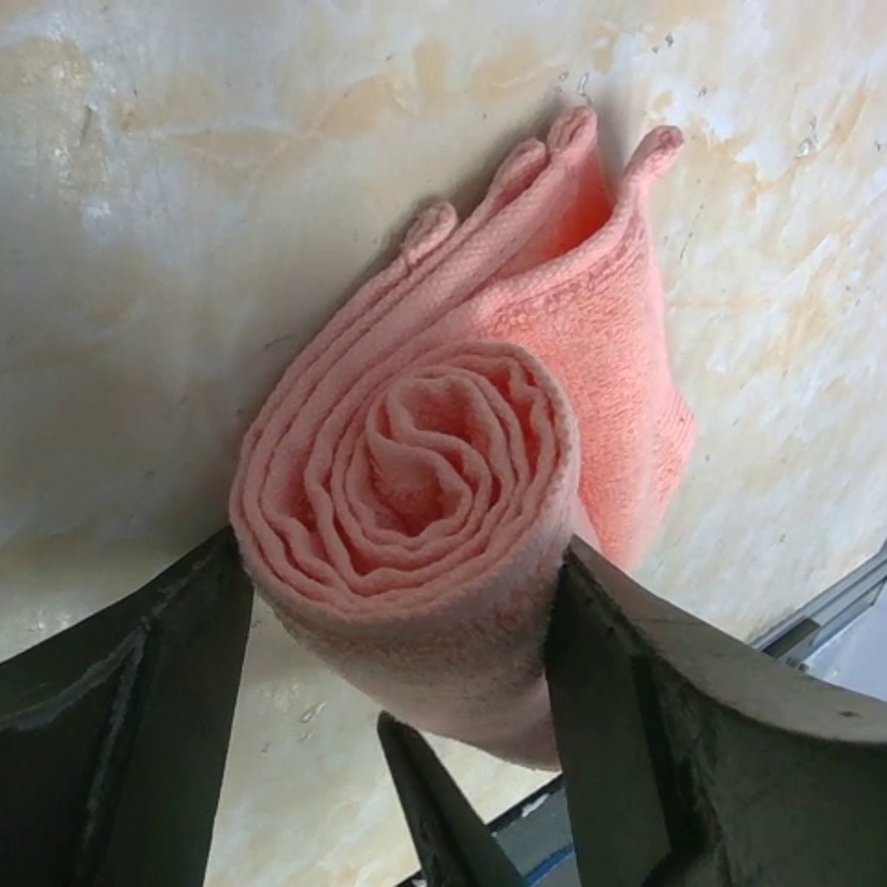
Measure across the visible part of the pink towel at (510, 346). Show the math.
Real span: about 11.1 cm
Opposite edges: (362, 688), (596, 149)
Span in the image = sqrt((596 - 362)^2 + (688 - 149)^2) = 588 px
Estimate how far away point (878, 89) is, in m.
0.250
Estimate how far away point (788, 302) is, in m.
0.278
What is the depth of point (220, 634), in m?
0.123
